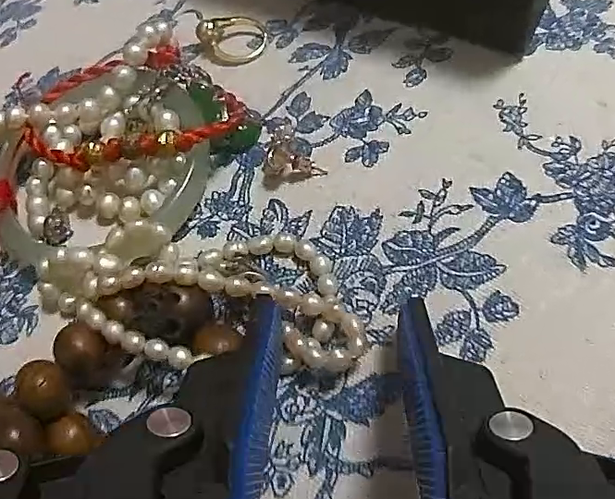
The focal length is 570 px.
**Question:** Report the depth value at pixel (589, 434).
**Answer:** Somewhere near 4.5 inches.

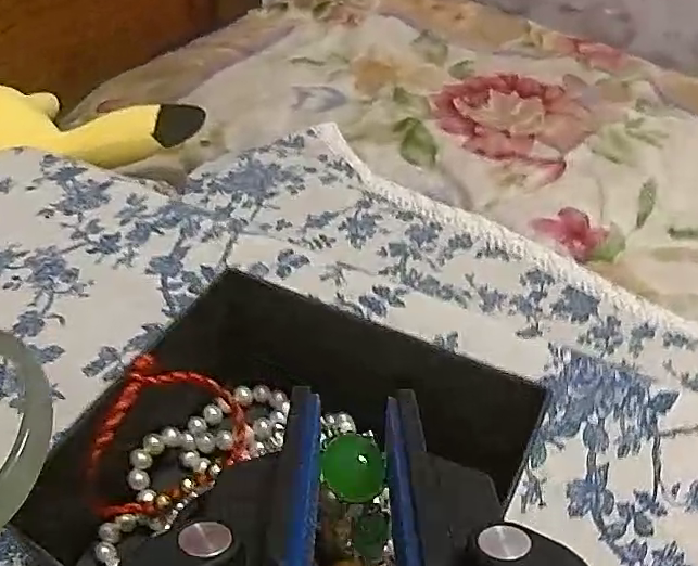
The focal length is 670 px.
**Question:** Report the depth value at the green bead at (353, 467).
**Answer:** Somewhere near 4.6 inches.

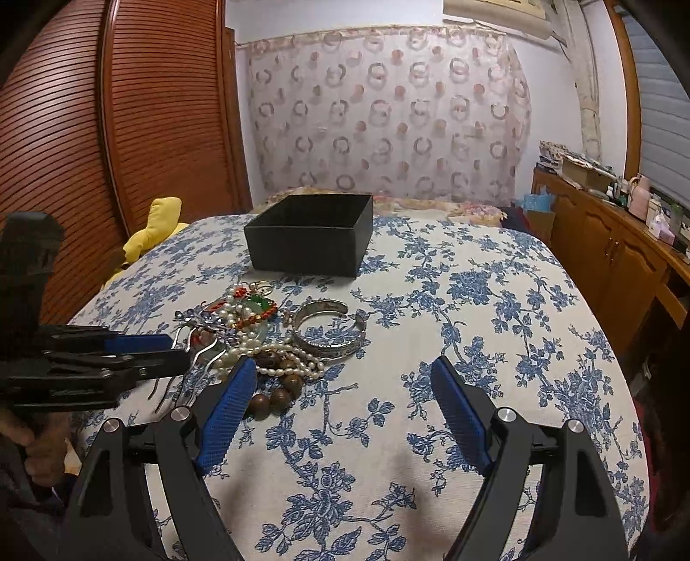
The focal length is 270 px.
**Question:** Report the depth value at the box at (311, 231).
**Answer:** Somewhere near 10.3 inches.

